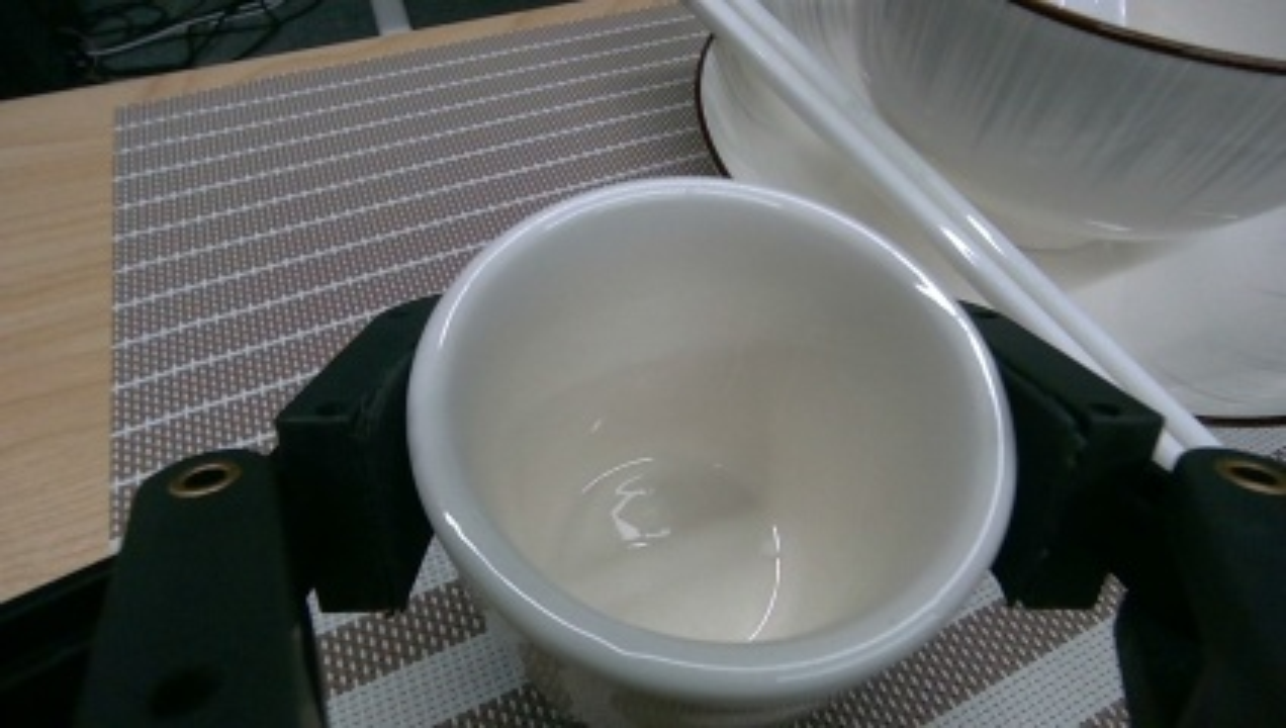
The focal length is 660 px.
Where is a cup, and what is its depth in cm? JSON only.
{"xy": [705, 441], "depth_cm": 12.6}
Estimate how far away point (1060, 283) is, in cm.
16.4
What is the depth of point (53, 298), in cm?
16.1
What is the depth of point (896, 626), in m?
0.06
